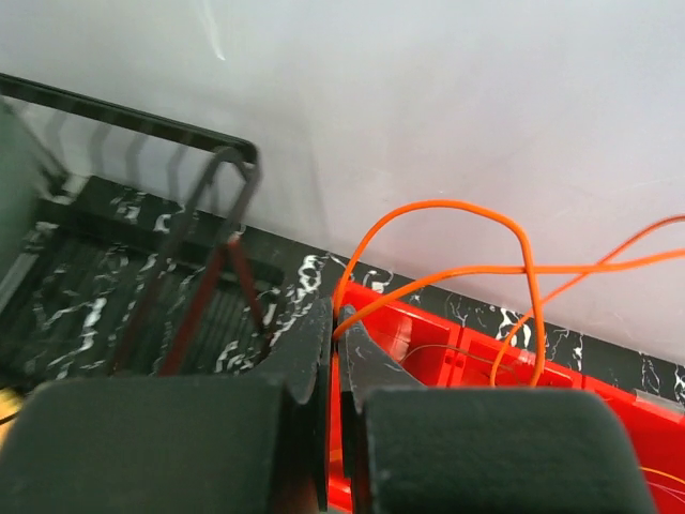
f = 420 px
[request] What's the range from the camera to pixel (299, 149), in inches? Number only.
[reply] 13
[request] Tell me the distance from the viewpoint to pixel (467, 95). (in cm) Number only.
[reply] 24
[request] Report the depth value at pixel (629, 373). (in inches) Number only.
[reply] 19
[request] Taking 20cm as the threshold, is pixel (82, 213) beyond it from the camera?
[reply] yes
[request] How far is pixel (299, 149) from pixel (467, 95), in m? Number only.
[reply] 0.14
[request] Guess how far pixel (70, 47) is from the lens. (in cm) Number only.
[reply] 29
